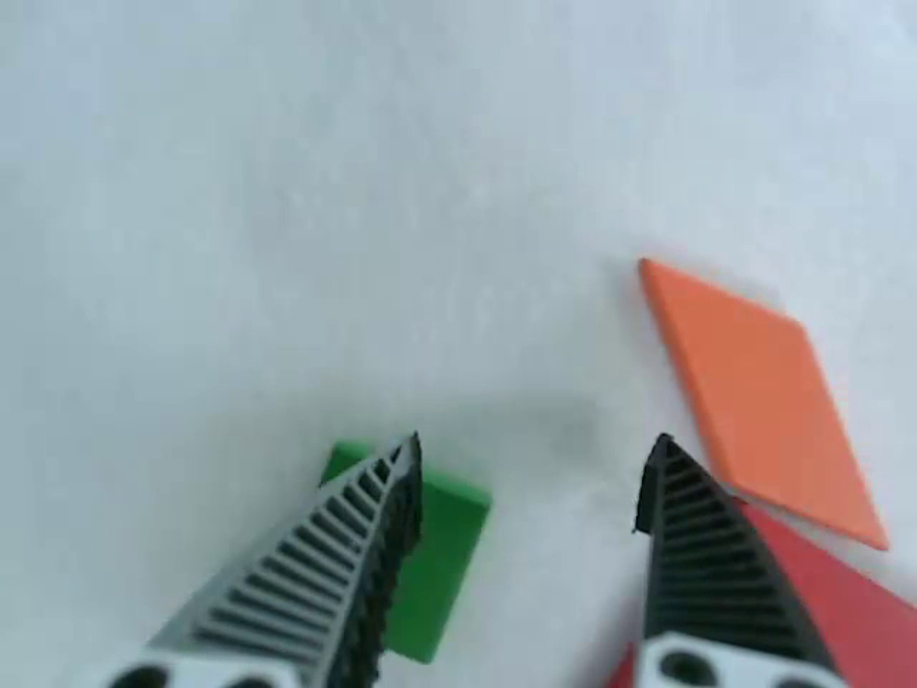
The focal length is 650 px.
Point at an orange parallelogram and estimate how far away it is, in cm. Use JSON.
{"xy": [751, 410], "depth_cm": 13.1}
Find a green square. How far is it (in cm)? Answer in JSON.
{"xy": [437, 552], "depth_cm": 13.5}
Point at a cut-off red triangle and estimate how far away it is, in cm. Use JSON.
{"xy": [860, 601], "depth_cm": 12.7}
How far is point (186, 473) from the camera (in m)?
0.145
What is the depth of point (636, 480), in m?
0.139
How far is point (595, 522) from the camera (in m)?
0.139
